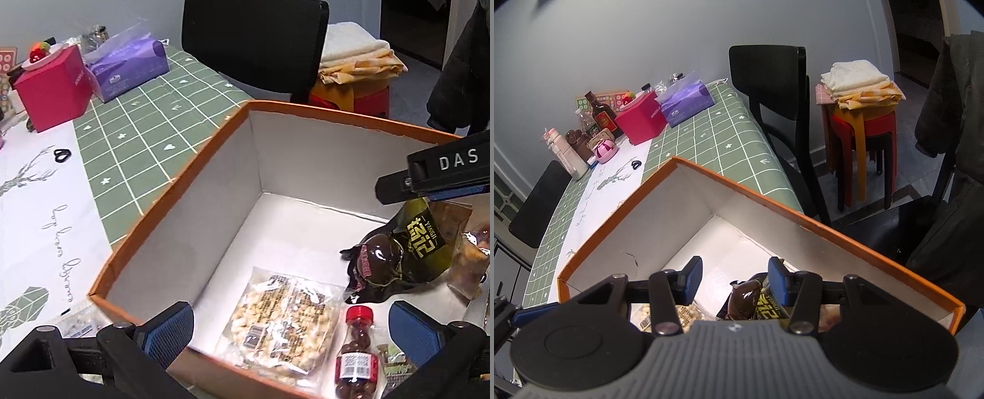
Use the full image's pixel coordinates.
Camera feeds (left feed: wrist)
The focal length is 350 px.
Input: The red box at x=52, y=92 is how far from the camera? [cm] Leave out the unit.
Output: 57.4
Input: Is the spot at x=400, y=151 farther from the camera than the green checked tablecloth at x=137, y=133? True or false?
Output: false
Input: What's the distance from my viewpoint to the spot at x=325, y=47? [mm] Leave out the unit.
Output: 888
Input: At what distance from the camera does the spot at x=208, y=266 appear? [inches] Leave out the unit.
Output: 12.0
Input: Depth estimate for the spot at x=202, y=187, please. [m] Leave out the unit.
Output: 0.273
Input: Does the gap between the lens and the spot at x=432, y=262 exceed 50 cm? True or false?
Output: false
